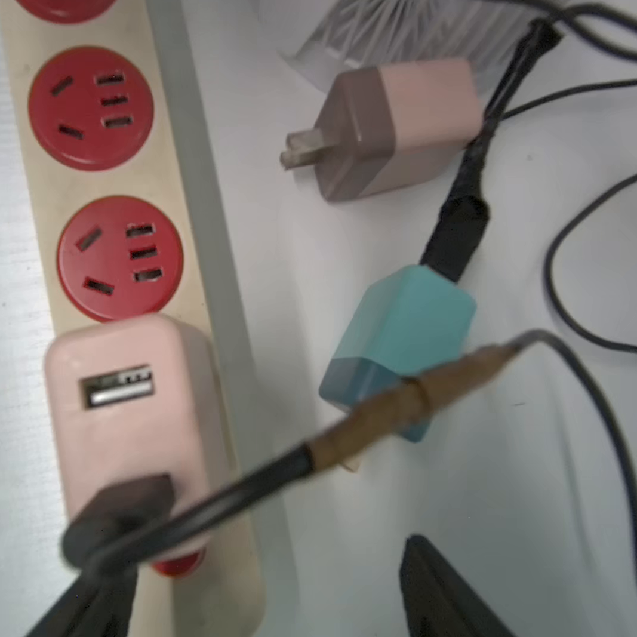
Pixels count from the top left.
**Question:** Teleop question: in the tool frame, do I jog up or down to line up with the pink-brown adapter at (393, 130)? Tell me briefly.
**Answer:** It's up in the gripper's frame.

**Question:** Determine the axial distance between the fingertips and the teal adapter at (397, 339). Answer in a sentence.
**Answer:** The teal adapter at (397, 339) lies ahead of the gripper tips, along the gripper axis, by 43mm.

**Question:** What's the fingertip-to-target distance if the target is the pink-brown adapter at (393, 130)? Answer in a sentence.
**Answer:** The distance from the fingertips to the pink-brown adapter at (393, 130) is 117mm.

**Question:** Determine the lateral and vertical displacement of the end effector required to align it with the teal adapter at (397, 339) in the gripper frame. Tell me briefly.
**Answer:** You'd move 38mm right and 31mm up.

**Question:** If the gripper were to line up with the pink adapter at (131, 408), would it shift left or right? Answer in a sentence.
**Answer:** In the photo, the pink adapter at (131, 408) is found to the left of the gripper.

